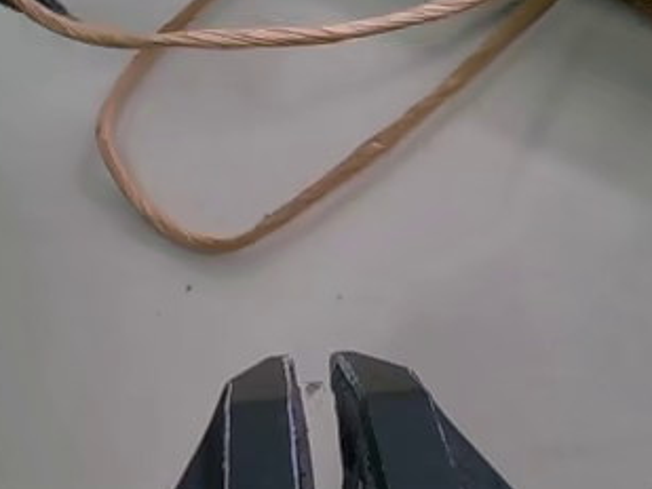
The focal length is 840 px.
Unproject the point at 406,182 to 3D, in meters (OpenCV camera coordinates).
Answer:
(0.015, -0.012, 0.163)

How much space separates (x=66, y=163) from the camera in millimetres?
198

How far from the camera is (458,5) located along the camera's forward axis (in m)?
0.18

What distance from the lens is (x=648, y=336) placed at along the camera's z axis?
0.13 meters

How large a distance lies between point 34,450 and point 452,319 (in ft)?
0.28

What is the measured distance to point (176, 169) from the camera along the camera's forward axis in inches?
7.26

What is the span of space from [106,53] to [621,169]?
0.427 feet

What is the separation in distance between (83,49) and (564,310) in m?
0.14

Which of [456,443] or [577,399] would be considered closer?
[456,443]

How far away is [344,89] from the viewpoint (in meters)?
0.18

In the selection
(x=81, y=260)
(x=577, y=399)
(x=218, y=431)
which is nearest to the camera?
(x=218, y=431)

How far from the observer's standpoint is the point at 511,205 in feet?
0.50

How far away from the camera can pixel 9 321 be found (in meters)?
0.18

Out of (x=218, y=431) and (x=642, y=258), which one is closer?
(x=218, y=431)

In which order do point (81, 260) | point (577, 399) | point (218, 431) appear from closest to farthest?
1. point (218, 431)
2. point (577, 399)
3. point (81, 260)

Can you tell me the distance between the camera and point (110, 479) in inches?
5.91

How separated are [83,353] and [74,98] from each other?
74 millimetres

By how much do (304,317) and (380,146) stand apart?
3.9cm

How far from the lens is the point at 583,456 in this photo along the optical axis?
126mm

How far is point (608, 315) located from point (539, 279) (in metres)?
0.01

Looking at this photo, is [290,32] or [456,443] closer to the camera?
[456,443]

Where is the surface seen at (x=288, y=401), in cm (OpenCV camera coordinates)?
(-0.4, 1.6, 8.2)

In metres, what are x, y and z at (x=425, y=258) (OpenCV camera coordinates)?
(0.018, 0.003, 0.153)
